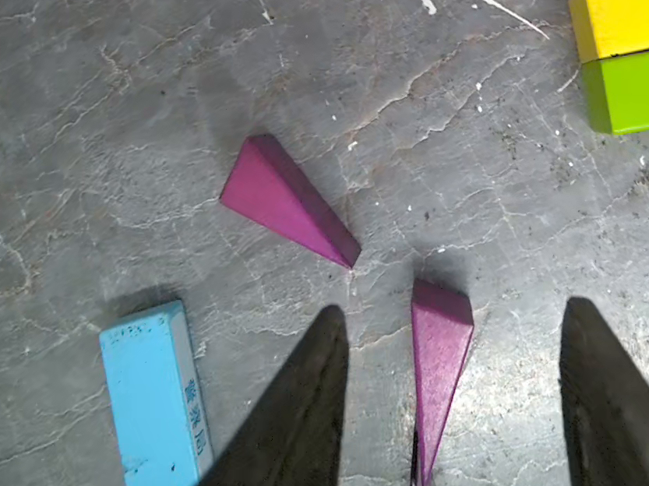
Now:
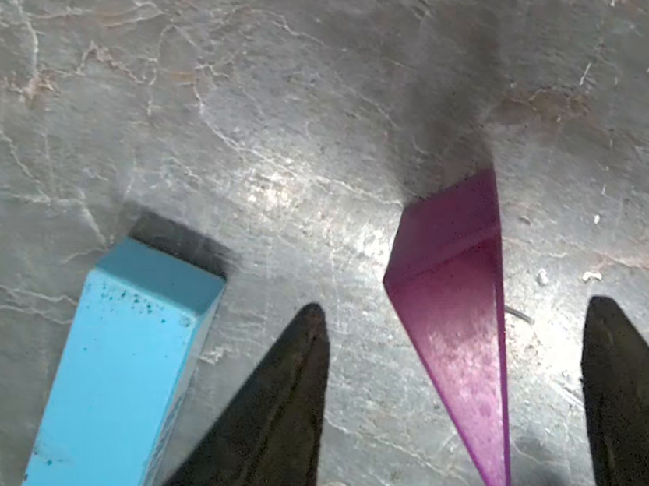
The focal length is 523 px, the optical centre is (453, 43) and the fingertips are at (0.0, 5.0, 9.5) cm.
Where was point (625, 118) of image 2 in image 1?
[312, 64]
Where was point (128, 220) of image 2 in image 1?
[114, 311]
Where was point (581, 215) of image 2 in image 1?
[326, 122]
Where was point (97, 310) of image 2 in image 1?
[114, 353]
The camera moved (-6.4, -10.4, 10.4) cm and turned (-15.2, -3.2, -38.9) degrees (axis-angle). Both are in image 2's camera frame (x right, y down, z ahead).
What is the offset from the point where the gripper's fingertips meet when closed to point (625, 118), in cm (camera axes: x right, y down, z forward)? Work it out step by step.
In image 1: (312, 64)
Lens distortion: small
With the camera's turn undone = (312, 64) rotated by (15.2, 3.2, 38.9) degrees = (400, -154)
Shift in y = -154 - 118 = -272 px
Pixels from centre = -154 - 43 = -197 px
Depth = (focal length × move down - pixels from centre × move ahead) / shift = (523 × (-10.4) - (-197) × 10.4) / (-272) = (-5439.2 - (-2048.8)) / (-272) = -3390.4 / (-272) = 12.5 cm
Right of the camera = (x - centre x) × depth / focal length = (625 - 453) × 12.5 / 523 = 4.1 cm
Down from the camera = (y - centre y) × depth / focal length = (118 - 43) × 12.5 / 523 = 1.8 cm
From the fingertips = (right, down, depth) - fingertips = (4.1, 1.8, 12.5) - (0.0, 5.0, 9.5) = (4.1, -3.2, 3.0) cm
If I closed now, would that point be between the fingertips? no
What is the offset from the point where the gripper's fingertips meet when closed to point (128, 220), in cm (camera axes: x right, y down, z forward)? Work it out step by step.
In image 1: (114, 311)
Lens distortion: small
With the camera's turn undone = (114, 311) rotated by (15.2, 3.2, 38.9) degrees = (122, -78)
Shift in y = -78 - 220 = -298 px
Pixels from centre = -78 - 43 = -121 px
Depth = (focal length × move down - pixels from centre × move ahead) / shift = (523 × (-10.4) - (-121) × 10.4) / (-298) = (-5439.2 - (-1258.4)) / (-298) = -4180.8 / (-298) = 14.0 cm
Right of the camera ≈ -8.7 cm
Down from the camera ≈ 4.5 cm
From the fingertips = (right, down, depth) - fingertips = (-8.7, 4.5, 14.0) - (0.0, 5.0, 9.5) = (-8.7, -0.5, 4.5) cm
If I closed now, would that point be between the fingertips? no
